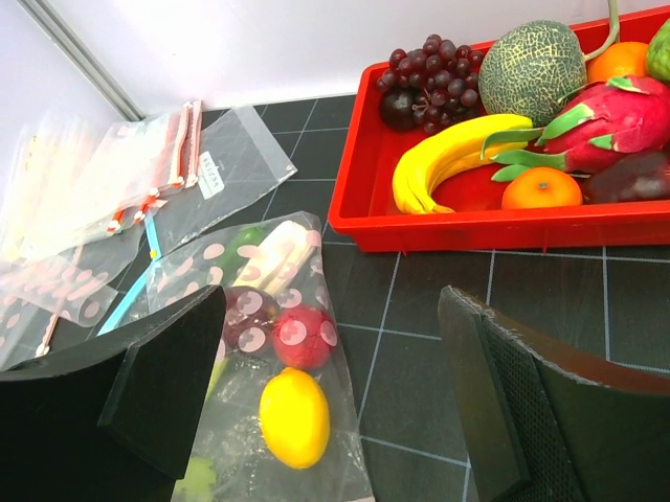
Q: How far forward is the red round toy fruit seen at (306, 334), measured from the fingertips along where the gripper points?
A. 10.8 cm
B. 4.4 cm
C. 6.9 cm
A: A
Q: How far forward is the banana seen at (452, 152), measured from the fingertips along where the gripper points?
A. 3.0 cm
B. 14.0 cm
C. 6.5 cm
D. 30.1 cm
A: D
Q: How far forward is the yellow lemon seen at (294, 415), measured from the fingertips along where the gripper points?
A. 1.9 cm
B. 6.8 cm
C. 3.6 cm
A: C
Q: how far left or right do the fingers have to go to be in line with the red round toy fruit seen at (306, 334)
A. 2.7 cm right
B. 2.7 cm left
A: B
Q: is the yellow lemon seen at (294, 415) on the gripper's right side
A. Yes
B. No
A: B
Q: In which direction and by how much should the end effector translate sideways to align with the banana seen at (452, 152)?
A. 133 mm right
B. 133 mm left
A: A
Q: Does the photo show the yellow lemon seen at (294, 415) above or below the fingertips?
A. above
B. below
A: B
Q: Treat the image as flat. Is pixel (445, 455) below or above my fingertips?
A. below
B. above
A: A
